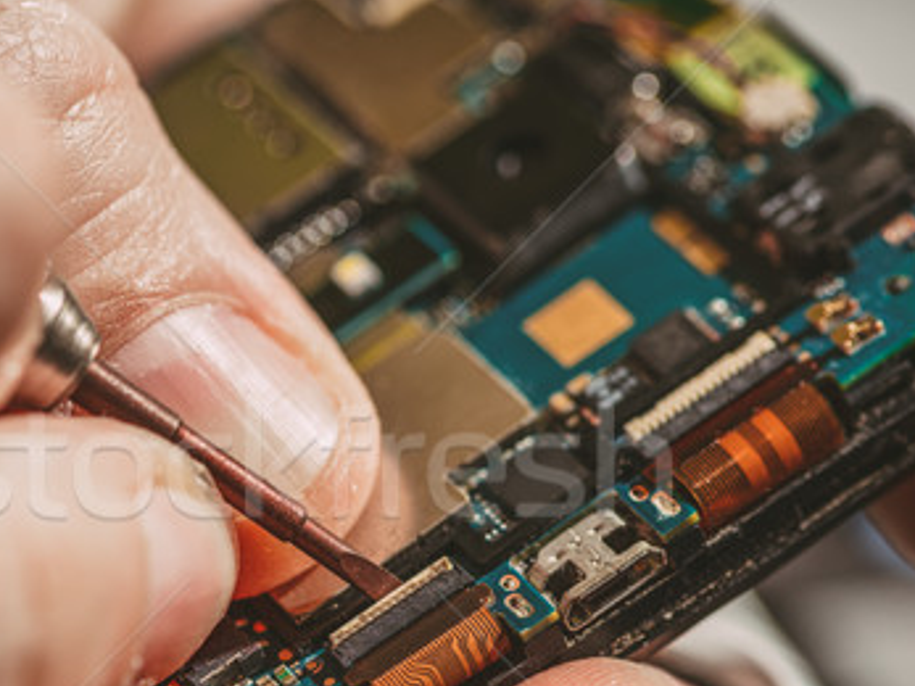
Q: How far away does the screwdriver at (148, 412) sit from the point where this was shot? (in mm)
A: 111
